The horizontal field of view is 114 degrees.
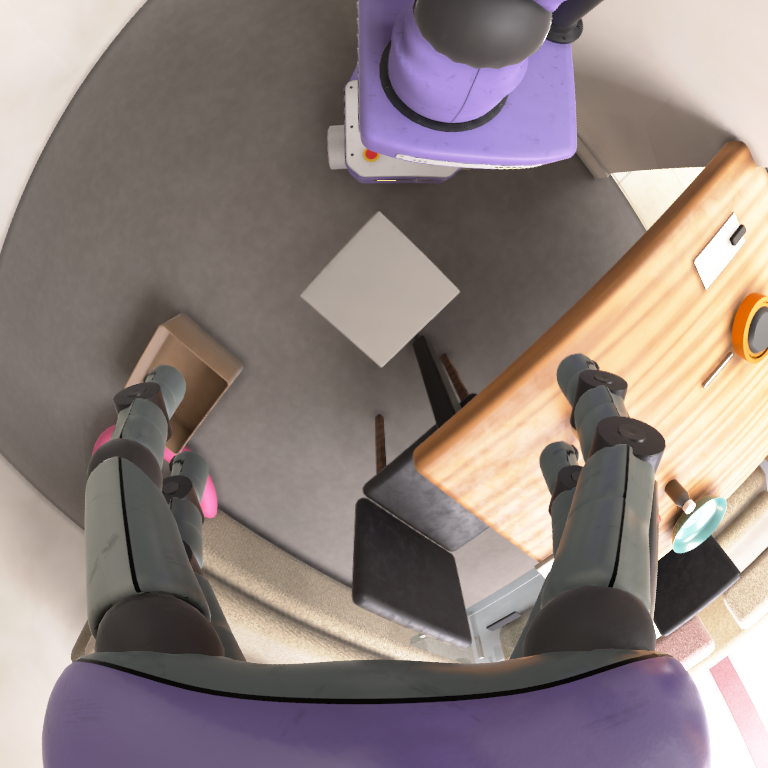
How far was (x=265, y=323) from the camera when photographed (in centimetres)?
138.2

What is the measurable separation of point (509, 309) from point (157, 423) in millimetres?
1431

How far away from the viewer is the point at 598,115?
848 millimetres

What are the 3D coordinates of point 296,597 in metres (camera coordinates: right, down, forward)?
(-0.424, 1.034, 1.636)

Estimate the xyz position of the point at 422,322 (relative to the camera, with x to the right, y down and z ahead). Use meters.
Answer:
(0.061, -0.097, 0.602)

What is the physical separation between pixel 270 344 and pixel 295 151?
719 millimetres

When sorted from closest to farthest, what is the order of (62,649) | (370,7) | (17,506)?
1. (370,7)
2. (62,649)
3. (17,506)

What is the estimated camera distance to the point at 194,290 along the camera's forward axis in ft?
4.314

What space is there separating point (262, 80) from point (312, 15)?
0.317 m

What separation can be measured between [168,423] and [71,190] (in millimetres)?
1788

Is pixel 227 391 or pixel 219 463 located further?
pixel 219 463

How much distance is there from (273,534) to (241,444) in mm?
563

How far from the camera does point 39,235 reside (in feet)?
3.766

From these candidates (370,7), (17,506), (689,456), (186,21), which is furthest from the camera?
(17,506)

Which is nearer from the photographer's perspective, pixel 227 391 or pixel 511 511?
pixel 511 511

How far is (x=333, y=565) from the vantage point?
6.341 feet

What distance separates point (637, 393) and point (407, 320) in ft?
1.668

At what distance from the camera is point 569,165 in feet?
3.790

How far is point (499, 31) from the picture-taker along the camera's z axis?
0.187 meters

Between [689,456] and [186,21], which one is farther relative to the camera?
[186,21]

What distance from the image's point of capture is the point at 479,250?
129.4cm

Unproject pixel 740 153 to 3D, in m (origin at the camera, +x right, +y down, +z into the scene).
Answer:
(0.761, -0.492, 0.458)

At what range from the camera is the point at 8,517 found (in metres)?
1.442
